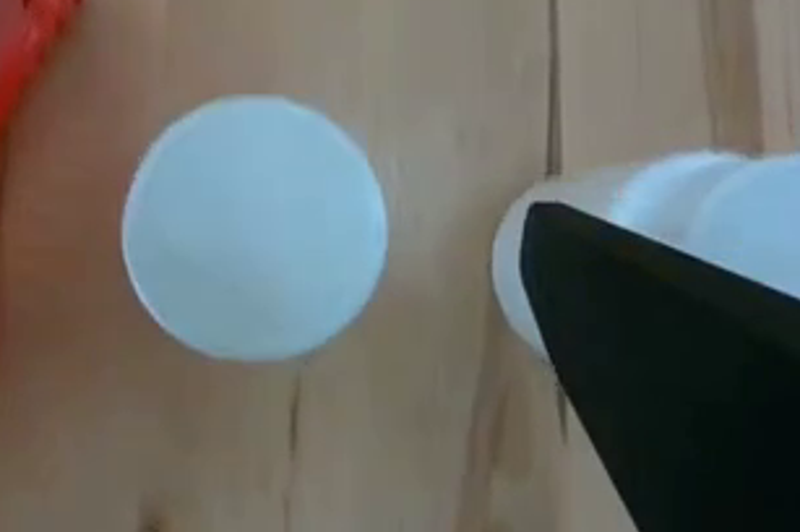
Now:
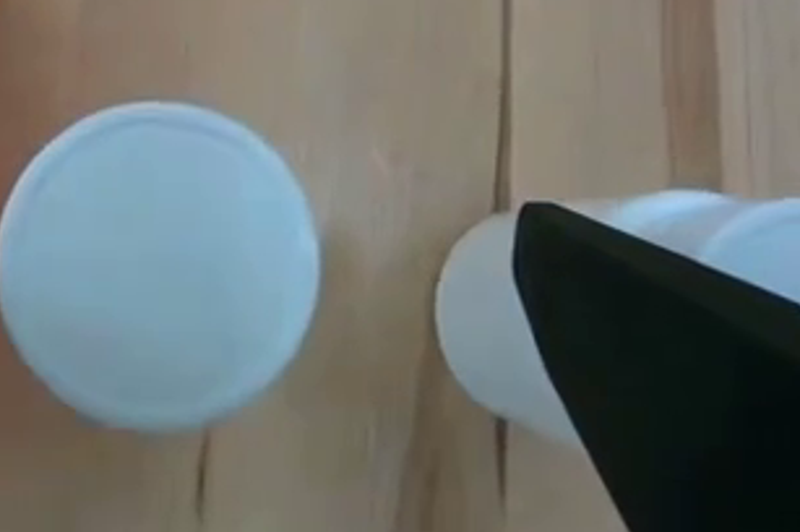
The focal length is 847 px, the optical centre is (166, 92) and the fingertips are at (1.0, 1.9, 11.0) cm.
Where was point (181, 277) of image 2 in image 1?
[273, 240]
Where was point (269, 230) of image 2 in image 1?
[344, 201]
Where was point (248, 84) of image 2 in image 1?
[319, 75]
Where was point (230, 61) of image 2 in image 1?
[302, 55]
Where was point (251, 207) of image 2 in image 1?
[328, 183]
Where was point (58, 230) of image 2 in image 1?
[173, 210]
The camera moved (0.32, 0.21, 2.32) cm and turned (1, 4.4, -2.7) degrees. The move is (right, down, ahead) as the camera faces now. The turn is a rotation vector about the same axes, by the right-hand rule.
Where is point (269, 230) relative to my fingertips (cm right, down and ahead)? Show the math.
Same point in image 1: (344, 201)
Lens distortion: small
With the camera's turn undone = (344, 201) rotated by (-1, -4.4, 2.7) degrees = (272, 221)
Disparity in y = 221 - 230 = -9 px, too small to triangulate
Depth by eye ≈ 9.2 cm
Right of the camera = (x - centre x) * depth / focal length = (269 - 166) * 9.2 / 847 = 1.1 cm
Down from the camera = (y - centre y) * depth / focal length = (230 - 92) * 9.2 / 847 = 1.5 cm
From the fingertips = (right, down, depth) - fingertips = (1.1, 1.5, 9.2) - (1.0, 1.9, 11.0) = (0.1, -0.4, -1.8) cm
Between the fingers? yes
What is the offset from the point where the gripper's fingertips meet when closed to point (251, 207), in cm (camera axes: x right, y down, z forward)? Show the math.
Same point in image 1: (328, 183)
Lens distortion: small
With the camera's turn undone = (328, 183) rotated by (-1, -4.4, 2.7) degrees = (257, 203)
Disparity in x = 257 - 251 = 6 px, too small to triangulate
Depth by eye ≈ 9.3 cm
Right of the camera = (x - centre x) * depth / focal length = (251 - 166) * 9.3 / 847 = 0.9 cm
Down from the camera = (y - centre y) * depth / focal length = (207 - 92) * 9.3 / 847 = 1.3 cm
From the fingertips = (right, down, depth) - fingertips = (0.9, 1.3, 9.3) - (1.0, 1.9, 11.0) = (-0.1, -0.6, -1.7) cm
Between the fingers? maybe
